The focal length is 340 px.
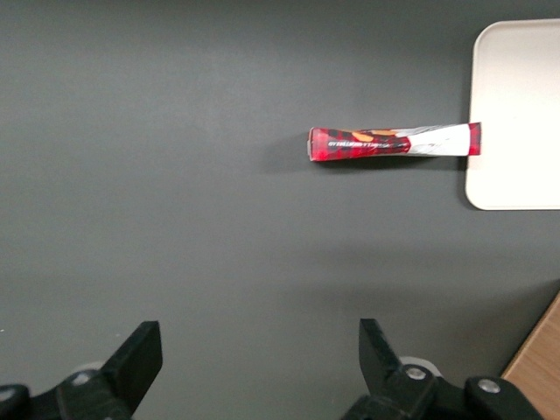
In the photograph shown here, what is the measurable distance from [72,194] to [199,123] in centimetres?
23.6

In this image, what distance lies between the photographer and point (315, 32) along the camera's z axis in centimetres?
49.4

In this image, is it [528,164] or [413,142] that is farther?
[528,164]

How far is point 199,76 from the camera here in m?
0.508

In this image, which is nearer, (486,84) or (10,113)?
(486,84)

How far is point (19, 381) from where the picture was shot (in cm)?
59.0

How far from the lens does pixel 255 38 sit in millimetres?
498

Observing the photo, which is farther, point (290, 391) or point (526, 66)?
point (290, 391)

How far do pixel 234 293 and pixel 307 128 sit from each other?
0.942ft

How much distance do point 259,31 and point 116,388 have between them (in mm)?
505

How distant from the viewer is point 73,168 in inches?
20.99

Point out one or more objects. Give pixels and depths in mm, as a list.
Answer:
- box (394, 143): 403 mm

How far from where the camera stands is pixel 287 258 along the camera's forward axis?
0.541 m

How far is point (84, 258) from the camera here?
0.554 m

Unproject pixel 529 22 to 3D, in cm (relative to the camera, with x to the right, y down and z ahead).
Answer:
(34.4, -26.8, 47.3)

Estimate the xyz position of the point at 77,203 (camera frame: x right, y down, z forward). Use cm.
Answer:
(-32.9, -1.8, 54.1)

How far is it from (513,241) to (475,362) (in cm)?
20.8

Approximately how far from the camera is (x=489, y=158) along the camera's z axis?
1.651 ft
